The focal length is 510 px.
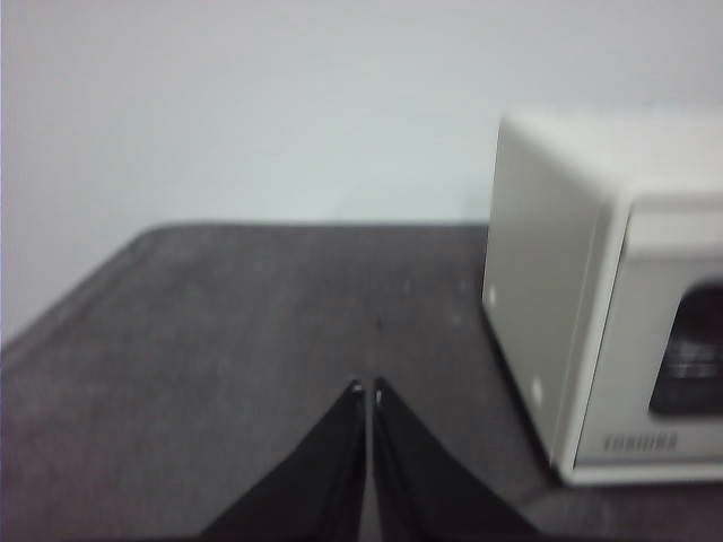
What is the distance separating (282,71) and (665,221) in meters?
0.544

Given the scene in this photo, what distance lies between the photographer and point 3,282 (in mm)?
777

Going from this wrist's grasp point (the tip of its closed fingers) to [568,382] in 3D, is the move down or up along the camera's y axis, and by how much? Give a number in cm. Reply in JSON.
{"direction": "down", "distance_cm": 3.1}

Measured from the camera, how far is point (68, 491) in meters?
0.326

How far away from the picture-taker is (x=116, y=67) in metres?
0.648

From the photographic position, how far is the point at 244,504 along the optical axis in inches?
2.82

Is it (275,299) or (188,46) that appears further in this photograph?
(188,46)

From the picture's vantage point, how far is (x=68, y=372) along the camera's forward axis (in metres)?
0.438

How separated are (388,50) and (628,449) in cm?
52.7

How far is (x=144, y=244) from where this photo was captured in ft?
2.254

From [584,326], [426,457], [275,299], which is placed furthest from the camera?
[275,299]

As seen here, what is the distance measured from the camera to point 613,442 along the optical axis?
0.284m

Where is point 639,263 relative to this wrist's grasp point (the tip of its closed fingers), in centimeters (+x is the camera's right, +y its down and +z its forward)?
(12.0, -3.0, 9.6)

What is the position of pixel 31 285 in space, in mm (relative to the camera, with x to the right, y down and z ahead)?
(-512, 20, 779)

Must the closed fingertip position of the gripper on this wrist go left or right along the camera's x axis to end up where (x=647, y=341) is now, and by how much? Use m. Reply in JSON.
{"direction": "right", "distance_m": 0.134}

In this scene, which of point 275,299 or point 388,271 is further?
point 388,271

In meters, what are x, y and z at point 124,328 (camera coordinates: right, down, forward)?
(-0.238, 0.055, 0.500)

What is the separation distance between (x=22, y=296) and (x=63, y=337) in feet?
1.267

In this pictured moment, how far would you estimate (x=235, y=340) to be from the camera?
47.8 centimetres

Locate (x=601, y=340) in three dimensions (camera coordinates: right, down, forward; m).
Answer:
(0.112, 0.033, 0.249)

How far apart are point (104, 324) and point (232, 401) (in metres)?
0.190

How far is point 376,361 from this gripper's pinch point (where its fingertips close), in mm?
318

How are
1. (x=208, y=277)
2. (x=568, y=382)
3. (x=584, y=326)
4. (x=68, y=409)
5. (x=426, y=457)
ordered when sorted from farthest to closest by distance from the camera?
(x=208, y=277)
(x=68, y=409)
(x=568, y=382)
(x=584, y=326)
(x=426, y=457)

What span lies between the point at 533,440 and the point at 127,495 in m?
0.270

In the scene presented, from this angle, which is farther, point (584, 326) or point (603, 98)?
point (603, 98)

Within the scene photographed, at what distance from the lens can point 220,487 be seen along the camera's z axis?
32.9 centimetres

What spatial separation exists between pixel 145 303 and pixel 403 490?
0.529 meters
